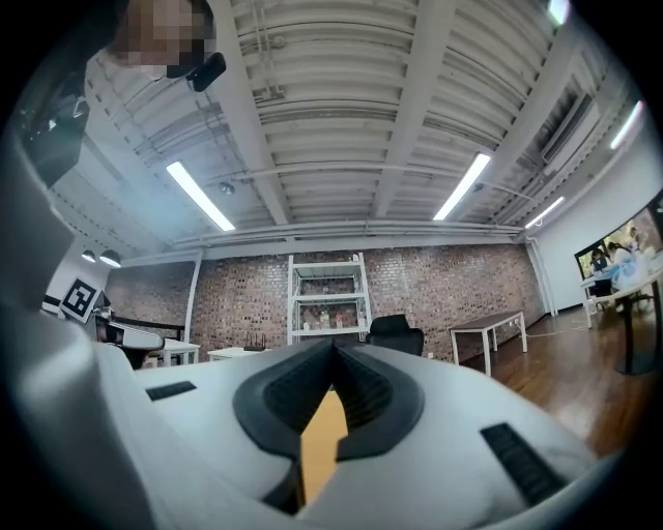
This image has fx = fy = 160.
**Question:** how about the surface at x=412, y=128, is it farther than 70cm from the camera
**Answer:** yes

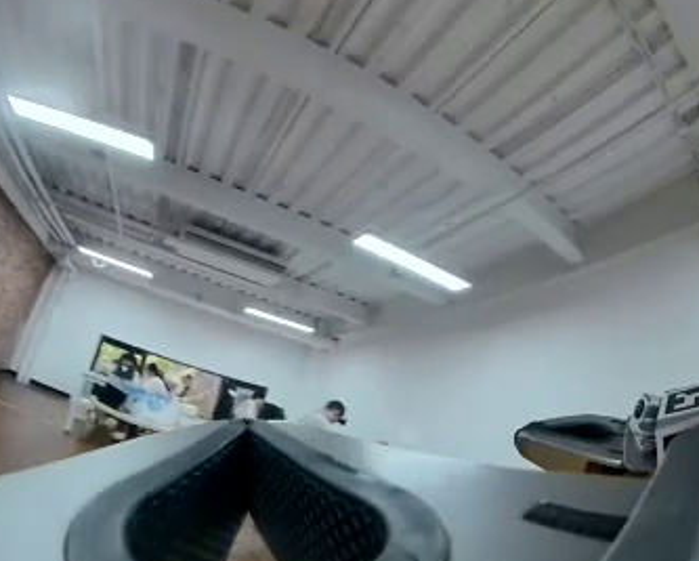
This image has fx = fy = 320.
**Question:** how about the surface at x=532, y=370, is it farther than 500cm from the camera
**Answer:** no

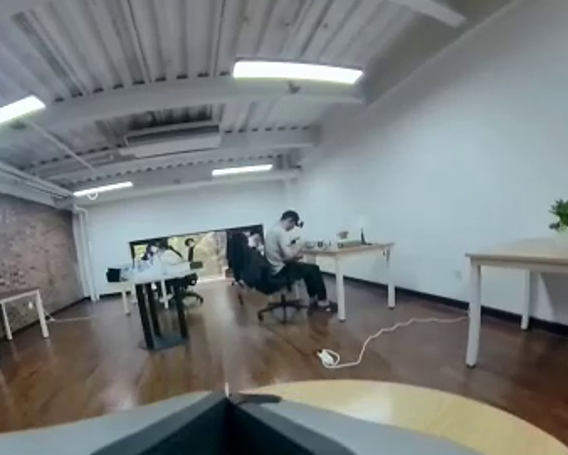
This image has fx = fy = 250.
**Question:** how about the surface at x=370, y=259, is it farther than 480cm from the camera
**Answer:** no

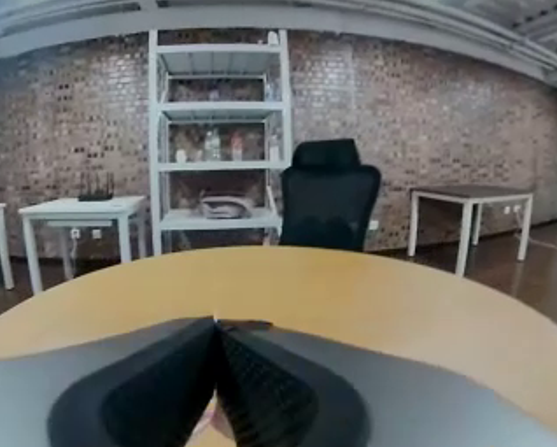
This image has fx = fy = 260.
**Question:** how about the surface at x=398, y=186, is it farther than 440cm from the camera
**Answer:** no

